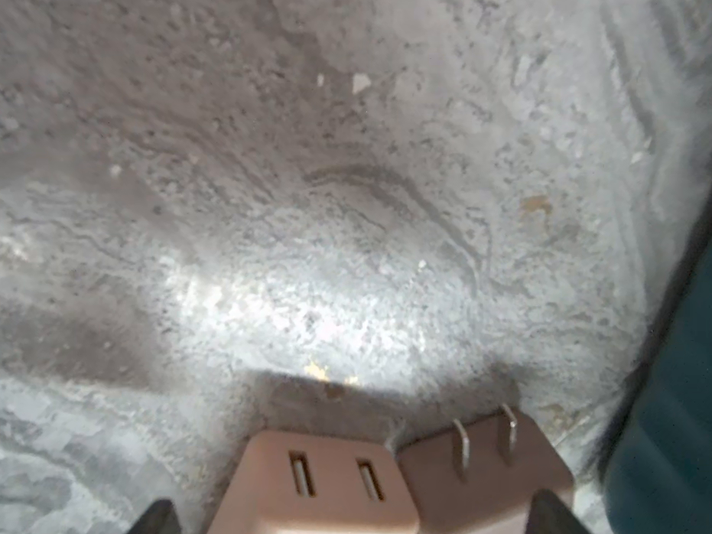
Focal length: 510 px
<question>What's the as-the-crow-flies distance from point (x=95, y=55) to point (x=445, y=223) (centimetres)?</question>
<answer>Around 7.3 centimetres, point to point.</answer>
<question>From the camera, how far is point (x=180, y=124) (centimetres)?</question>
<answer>I'd say 8.7 centimetres.</answer>
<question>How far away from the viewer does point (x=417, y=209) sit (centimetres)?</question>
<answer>Somewhere near 10.9 centimetres.</answer>
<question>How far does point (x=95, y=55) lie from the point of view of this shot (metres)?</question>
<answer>Maybe 0.079 metres.</answer>
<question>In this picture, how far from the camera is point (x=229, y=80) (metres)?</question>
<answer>It's roughly 0.086 metres from the lens.</answer>
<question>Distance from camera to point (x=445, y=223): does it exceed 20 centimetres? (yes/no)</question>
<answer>no</answer>
